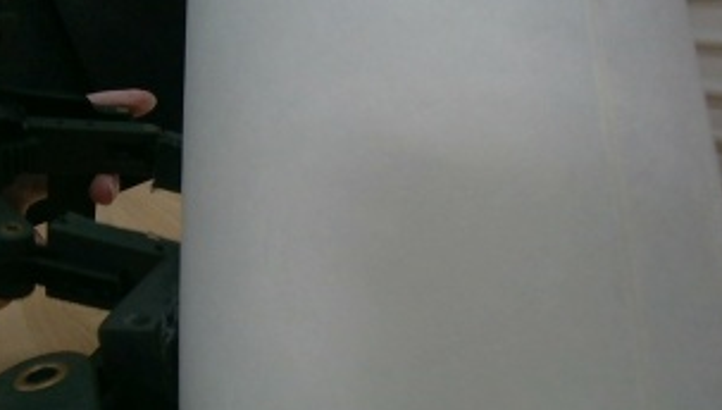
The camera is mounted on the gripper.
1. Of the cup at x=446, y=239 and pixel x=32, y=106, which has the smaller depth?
cup at x=446, y=239
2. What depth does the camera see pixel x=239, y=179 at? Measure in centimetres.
6.6
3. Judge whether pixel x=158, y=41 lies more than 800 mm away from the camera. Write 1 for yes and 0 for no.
1
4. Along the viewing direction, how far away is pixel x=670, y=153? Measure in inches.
2.5
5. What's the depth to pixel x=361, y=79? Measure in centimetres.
6.2
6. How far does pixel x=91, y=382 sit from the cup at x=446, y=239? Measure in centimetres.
5.1
